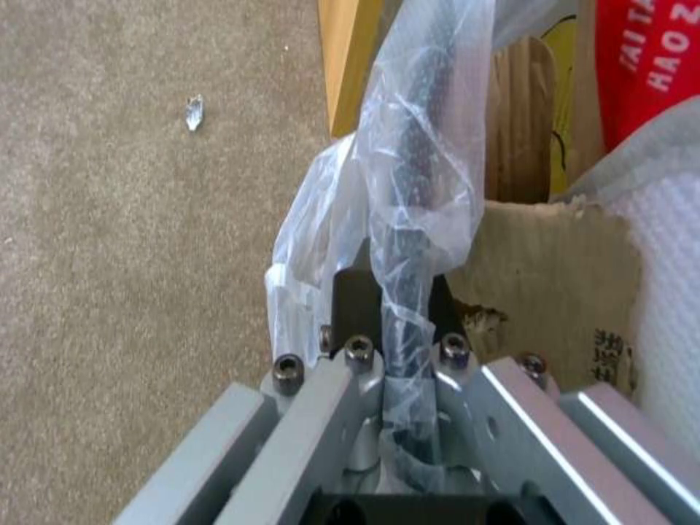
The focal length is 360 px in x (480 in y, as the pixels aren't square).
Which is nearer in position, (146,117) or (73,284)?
(73,284)

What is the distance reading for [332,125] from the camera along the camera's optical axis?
44.0cm

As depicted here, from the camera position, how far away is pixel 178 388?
326 millimetres

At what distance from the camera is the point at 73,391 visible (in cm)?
30.7

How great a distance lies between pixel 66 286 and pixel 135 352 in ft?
0.27

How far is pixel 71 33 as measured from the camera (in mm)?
420

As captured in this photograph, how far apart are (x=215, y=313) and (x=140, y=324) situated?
0.07 meters

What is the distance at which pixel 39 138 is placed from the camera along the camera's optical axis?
0.37 metres

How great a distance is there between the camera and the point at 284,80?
0.46 meters

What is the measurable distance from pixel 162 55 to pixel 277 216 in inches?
8.57

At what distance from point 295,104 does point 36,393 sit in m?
0.34

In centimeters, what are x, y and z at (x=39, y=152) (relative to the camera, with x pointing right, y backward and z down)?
(-32.4, -36.6, -8.6)

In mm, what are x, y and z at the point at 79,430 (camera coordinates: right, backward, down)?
(-232, -300, 107)

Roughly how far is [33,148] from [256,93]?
23.8cm

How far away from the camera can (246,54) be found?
46.4 cm

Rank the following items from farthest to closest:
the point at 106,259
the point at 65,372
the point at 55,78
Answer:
1. the point at 55,78
2. the point at 106,259
3. the point at 65,372

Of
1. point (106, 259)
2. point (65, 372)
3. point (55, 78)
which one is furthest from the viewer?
point (55, 78)

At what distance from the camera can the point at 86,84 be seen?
0.40 m

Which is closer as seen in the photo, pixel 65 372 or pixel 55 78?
pixel 65 372

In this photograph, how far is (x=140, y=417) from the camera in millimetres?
312

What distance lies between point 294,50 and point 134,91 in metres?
0.20

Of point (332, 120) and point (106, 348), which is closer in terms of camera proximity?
point (106, 348)

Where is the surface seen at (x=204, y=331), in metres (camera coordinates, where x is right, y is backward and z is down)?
(-0.142, -0.346, 0.050)
